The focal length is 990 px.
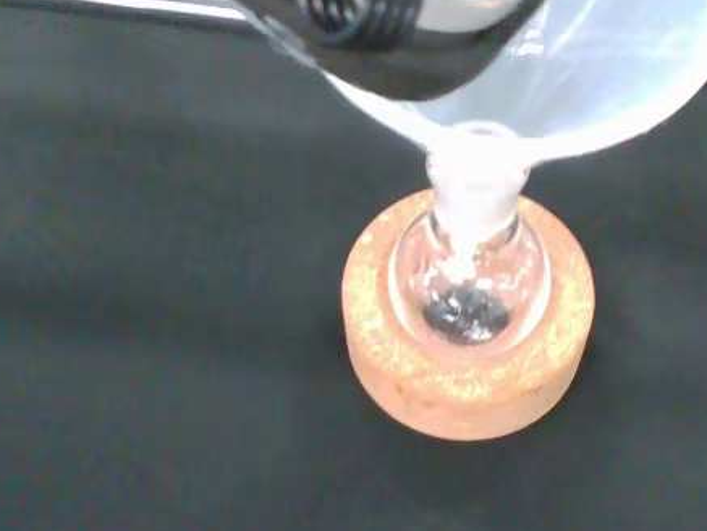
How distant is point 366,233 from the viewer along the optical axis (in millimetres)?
314

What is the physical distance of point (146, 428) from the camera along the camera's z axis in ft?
1.030

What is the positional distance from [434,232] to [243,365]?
0.082m

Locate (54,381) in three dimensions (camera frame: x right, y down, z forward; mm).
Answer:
(-96, 37, 324)

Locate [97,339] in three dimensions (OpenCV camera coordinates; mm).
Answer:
(-84, 24, 331)

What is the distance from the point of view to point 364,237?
0.314 meters

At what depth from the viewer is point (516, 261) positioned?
0.934ft

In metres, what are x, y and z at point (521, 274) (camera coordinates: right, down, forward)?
(0.049, 0.003, 0.288)

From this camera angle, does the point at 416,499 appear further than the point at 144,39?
No

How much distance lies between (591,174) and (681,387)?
0.087 m

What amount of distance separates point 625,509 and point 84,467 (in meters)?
0.164

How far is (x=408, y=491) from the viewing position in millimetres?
299

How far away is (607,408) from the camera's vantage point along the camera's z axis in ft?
1.017

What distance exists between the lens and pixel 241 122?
0.375m

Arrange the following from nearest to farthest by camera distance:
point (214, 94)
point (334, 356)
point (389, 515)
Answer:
point (389, 515) → point (334, 356) → point (214, 94)

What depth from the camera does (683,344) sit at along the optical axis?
0.320 m

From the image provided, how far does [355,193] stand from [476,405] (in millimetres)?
103

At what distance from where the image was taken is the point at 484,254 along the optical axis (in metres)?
0.279

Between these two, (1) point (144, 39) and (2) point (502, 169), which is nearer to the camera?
(2) point (502, 169)

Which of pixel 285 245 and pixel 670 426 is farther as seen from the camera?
pixel 285 245

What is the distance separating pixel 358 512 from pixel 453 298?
71mm

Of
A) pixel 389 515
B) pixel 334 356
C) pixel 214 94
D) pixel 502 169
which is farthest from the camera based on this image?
pixel 214 94

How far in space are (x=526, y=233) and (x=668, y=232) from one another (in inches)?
3.23
